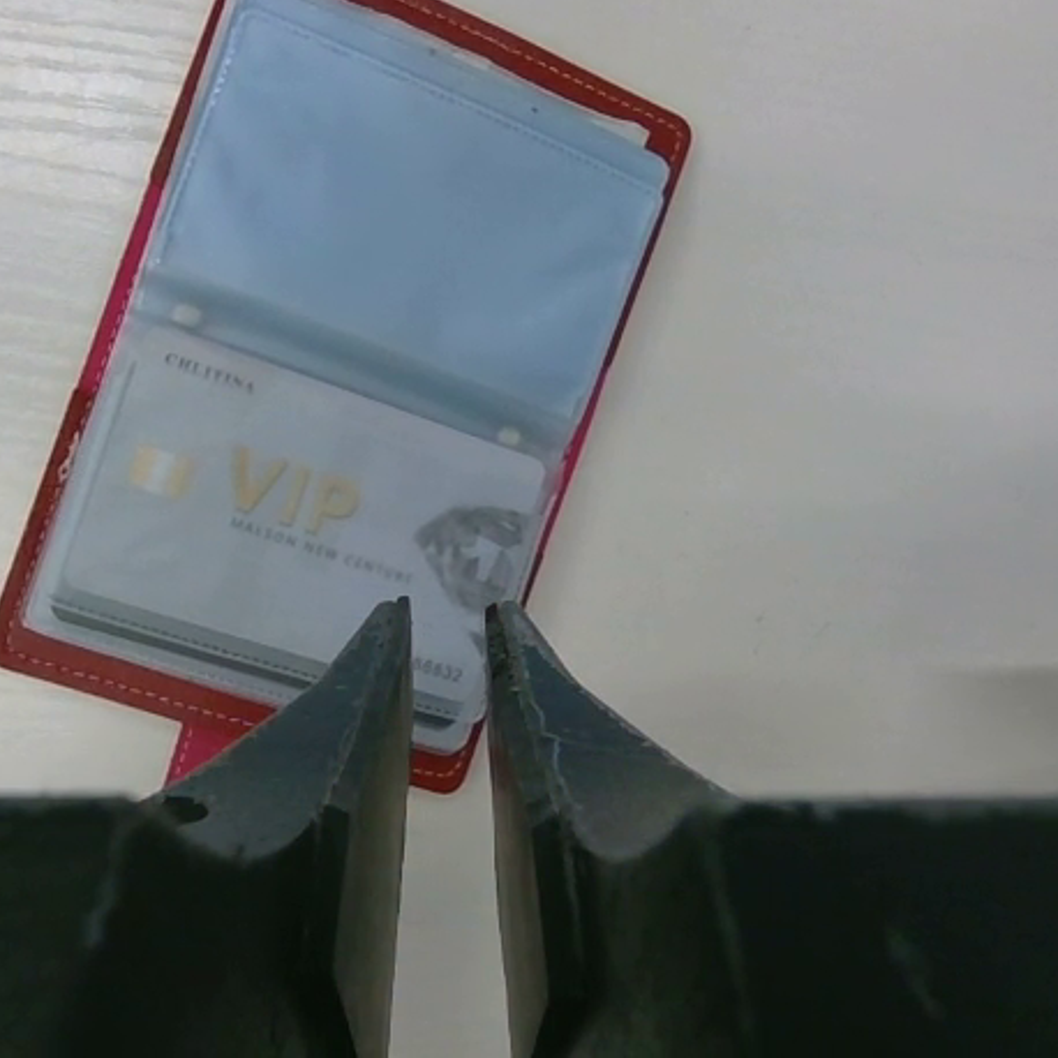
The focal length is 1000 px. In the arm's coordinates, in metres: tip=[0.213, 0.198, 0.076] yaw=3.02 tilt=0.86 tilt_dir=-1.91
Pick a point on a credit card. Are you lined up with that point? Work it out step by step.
Credit card: pixel (276, 504)
Spot straight below the gripper: (380, 572)
Gap right in the picture ≈ -0.021 m
Gap up in the picture ≈ 0.015 m
Picture right, in the arm's axes = (cos(yaw), sin(yaw)) = (cos(3.02), sin(3.02)) = (-0.993, 0.121)
Picture up, in the arm's axes = (-sin(yaw), cos(yaw)) = (-0.121, -0.993)
Move = gap right · picture right + gap up · picture up = -0.021 · (-0.993, 0.121) + 0.015 · (-0.121, -0.993) = (0.019, -0.017) m
Goal = tip + move = (0.213, 0.198) + (0.019, -0.017) = (0.232, 0.181) m
Length of the move = √(0.019² + (-0.017)²) = 0.025 m
Lined up (within 0.02 m)? 0.025 ≥ 0.02, so no
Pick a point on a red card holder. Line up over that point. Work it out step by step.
Red card holder: pixel (213, 712)
Spot straight below the gripper: (380, 572)
Gap right in the picture ≈ -0.034 m
Gap up in the picture ≈ -0.028 m
Picture right, in the arm's axes = (cos(yaw), sin(yaw)) = (cos(3.02), sin(3.02)) = (-0.993, 0.121)
Picture up, in the arm's axes = (-sin(yaw), cos(yaw)) = (-0.121, -0.993)
Move = gap right · picture right + gap up · picture up = -0.034 · (-0.993, 0.121) + (-0.028) · (-0.121, -0.993) = (0.037, 0.024) m
Goal = tip + move = (0.213, 0.198) + (0.037, 0.024) = (0.250, 0.222) m
Length of the move = √(0.037² + 0.024²) = 0.044 m
Lined up already (within 0.02 m)? 0.044 ≥ 0.02, so no
